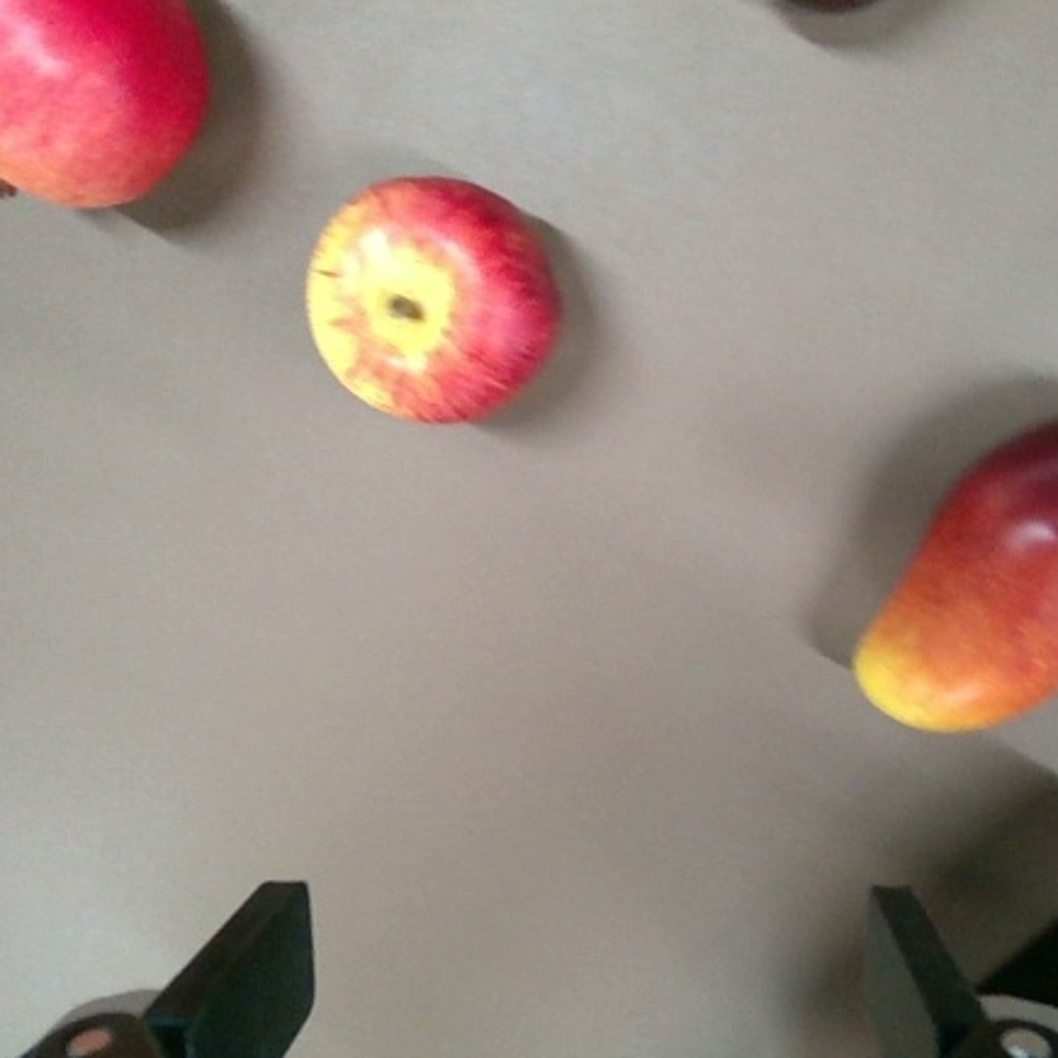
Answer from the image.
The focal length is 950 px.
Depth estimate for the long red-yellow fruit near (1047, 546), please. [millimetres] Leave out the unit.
273
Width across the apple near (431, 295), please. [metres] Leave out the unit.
0.072
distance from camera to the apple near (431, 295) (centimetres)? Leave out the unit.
26.3
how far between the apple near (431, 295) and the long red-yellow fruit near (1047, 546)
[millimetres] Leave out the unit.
190
